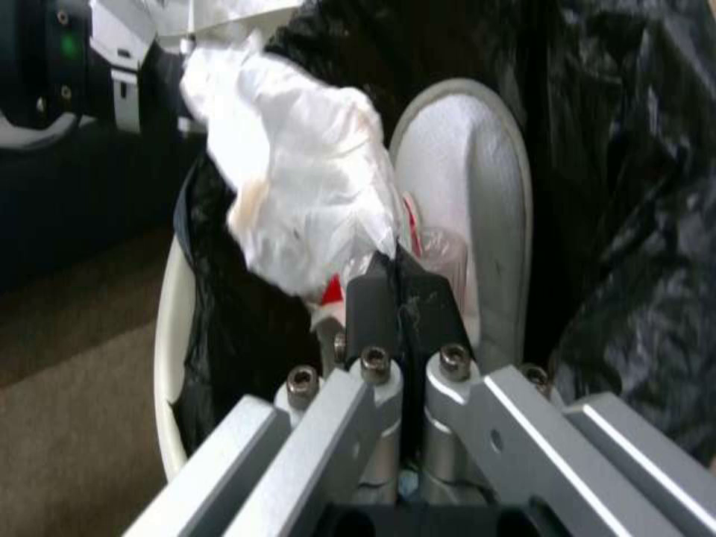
Q: So how far is the crumpled white tissue at (298, 195) from the spot at pixel (57, 466)? Use inches. Digits only.
A: 33.4
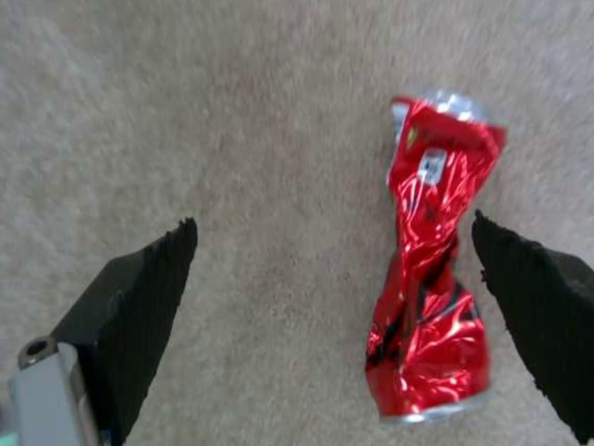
Q: So how far is the can at (431, 276) from the spot at pixel (562, 94)? Use inches. Digits only.
A: 4.2
